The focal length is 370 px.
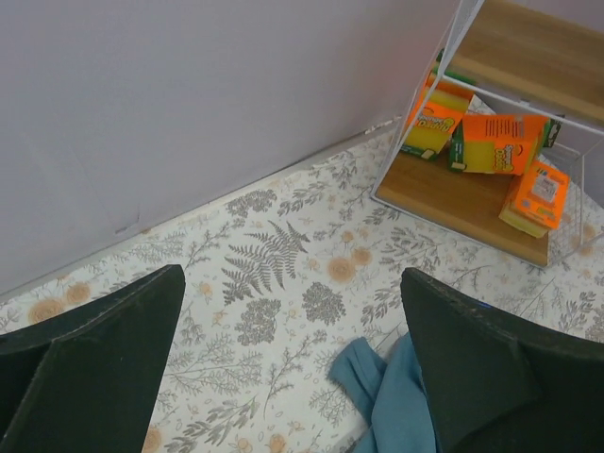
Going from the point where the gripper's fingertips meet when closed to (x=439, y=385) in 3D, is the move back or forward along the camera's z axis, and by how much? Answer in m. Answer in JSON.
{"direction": "back", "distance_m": 0.040}

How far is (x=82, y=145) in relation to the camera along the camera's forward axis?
1.193 feet

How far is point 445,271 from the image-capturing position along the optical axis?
22.01 inches

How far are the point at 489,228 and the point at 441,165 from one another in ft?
0.441

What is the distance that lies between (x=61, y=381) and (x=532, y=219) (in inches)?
25.47

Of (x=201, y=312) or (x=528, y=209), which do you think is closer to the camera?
(x=201, y=312)

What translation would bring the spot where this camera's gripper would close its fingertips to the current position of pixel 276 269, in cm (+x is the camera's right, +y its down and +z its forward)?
(-2.3, 3.8, 37.5)

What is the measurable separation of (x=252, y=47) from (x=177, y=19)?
90 mm

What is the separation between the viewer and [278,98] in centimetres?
47.5

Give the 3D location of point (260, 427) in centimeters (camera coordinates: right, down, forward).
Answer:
(-3.9, 22.9, 42.5)

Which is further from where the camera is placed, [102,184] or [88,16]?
[102,184]

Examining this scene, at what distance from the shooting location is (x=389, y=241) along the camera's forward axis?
0.573m

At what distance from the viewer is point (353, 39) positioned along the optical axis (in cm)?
47.6

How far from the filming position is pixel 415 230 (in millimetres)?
588

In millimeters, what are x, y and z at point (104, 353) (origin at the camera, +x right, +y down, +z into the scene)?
(-46, 30, 89)

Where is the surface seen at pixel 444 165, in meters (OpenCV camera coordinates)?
(0.261, -0.112, 0.643)

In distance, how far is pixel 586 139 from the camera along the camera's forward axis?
67.3 centimetres

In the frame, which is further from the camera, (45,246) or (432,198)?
(432,198)

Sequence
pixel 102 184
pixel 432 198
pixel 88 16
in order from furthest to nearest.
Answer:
pixel 432 198 → pixel 102 184 → pixel 88 16

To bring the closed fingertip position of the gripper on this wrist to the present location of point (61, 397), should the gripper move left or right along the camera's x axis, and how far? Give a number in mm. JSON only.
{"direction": "left", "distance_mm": 45}

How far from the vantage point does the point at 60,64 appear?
298mm

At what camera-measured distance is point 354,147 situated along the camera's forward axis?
65.7 centimetres

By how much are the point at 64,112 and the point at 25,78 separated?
0.133 ft

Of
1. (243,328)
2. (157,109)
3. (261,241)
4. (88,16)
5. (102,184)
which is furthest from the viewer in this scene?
(261,241)

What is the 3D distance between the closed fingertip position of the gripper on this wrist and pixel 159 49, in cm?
29.1

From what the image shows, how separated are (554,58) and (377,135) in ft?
0.990

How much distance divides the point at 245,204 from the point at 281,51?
0.229 meters
